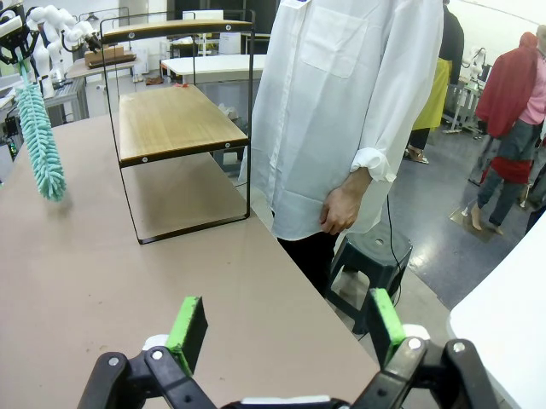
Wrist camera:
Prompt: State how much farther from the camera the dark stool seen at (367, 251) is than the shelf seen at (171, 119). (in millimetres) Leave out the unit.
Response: 695

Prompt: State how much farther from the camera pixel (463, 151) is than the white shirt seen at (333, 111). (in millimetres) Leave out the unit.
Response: 2790

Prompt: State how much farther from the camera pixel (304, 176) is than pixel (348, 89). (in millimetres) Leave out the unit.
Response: 141

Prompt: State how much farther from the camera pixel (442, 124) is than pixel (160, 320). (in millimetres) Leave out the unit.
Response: 3780

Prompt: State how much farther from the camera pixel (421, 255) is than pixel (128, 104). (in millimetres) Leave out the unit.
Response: 1196

